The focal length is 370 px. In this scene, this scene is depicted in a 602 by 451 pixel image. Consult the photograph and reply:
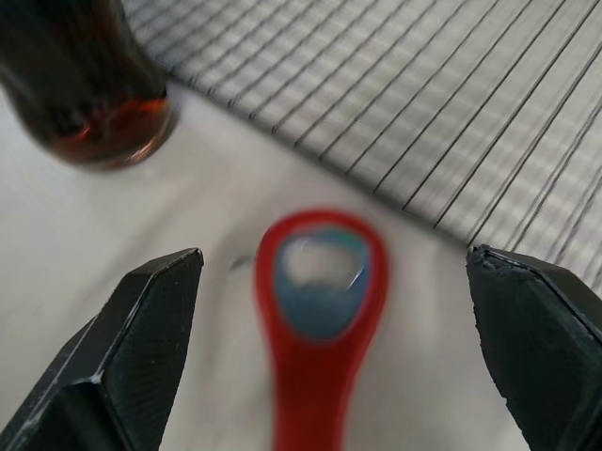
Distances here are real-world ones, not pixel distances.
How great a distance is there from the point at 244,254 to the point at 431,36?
0.465 ft

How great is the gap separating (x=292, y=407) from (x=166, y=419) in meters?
0.043

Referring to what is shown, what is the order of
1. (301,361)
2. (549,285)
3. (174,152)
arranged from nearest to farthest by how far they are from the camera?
(549,285), (301,361), (174,152)

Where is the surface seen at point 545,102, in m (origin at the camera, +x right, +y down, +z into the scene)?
(0.109, -0.054, 0.161)

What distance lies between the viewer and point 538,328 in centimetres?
6.8

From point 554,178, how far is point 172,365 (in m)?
0.151

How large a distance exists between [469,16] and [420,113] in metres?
0.072

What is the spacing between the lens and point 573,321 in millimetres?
62

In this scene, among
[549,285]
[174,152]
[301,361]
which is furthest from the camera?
[174,152]

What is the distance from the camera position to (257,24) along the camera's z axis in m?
0.188

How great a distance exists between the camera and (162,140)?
0.159 m

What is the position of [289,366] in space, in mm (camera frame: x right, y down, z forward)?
(-2, 42, 112)

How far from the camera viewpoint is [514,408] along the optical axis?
7.1cm

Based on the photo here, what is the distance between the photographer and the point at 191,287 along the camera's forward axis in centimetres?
9.3

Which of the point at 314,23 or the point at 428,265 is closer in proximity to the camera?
the point at 428,265

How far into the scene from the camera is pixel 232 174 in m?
0.150

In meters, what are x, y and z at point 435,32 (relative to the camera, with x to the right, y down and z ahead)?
(0.069, -0.096, 0.182)

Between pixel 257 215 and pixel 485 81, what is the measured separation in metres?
0.121

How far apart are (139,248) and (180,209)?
0.020 metres

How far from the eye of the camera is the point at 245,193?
0.145m

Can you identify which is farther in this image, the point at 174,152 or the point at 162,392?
the point at 174,152

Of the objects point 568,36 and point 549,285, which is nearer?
point 549,285

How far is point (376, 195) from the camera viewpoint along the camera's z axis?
142mm
